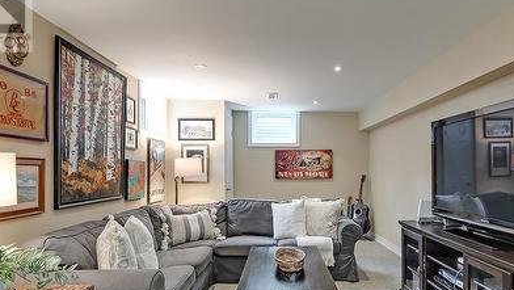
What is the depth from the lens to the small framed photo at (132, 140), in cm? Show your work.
Edge pixels: (131, 127), (131, 150)
True size across the line of sight: about 27.4 cm
Size in pixels = 150 - 127 = 23 px
Focal length: about 330 px
Distance = focal length * true size / size in pixels = 330 * 27.4 / 23 = 393.1 cm
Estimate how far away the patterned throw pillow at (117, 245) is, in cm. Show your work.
Edge pixels: (111, 215), (111, 269)
True size across the line of sight: about 37.6 cm
Size in pixels = 269 - 215 = 54 px
Distance = focal length * true size / size in pixels = 330 * 37.6 / 54 = 229.8 cm
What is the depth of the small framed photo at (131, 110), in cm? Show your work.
Edge pixels: (131, 97), (131, 124)
True size across the line of sight: about 32.7 cm
Size in pixels = 124 - 97 = 27 px
Distance = focal length * true size / size in pixels = 330 * 32.7 / 27 = 399.7 cm
